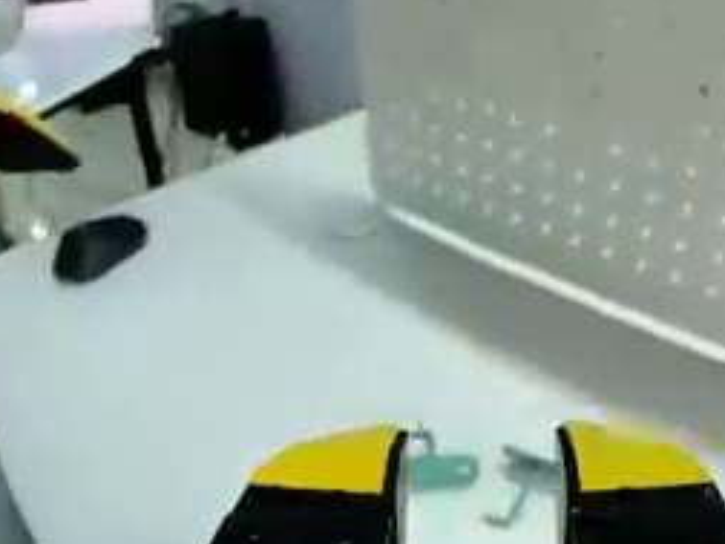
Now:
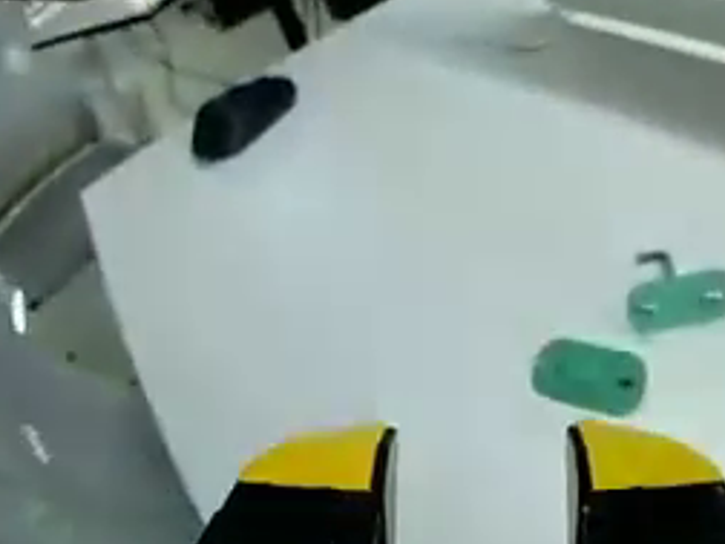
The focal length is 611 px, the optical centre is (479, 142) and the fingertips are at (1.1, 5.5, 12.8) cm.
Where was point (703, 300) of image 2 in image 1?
[454, 474]
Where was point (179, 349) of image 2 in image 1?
[41, 447]
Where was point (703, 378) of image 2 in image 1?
[449, 532]
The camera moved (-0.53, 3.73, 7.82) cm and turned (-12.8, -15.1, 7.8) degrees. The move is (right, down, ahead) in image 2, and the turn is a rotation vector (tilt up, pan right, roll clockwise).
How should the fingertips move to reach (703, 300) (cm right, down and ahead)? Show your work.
Match in image 1: (454, 474)
Lens distortion: too large to triangulate
Depth ~ 22.0 cm
Right of the camera ~ 8.7 cm
Down from the camera ~ 6.1 cm
From the fingertips = (right, down, depth) - fingertips = (8.7, 6.1, 22.0) - (1.1, 5.5, 12.8) = (7.6, 0.6, 9.2) cm
Between the fingers? no
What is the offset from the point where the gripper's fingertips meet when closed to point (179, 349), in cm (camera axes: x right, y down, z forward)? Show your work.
Match in image 1: (41, 447)
Lens distortion: too large to triangulate
Depth ~ 28.1 cm
Right of the camera ~ -15.8 cm
Down from the camera ~ 10.9 cm
From the fingertips = (right, down, depth) - fingertips = (-15.8, 10.9, 28.1) - (1.1, 5.5, 12.8) = (-16.9, 5.4, 15.3) cm
Between the fingers? no
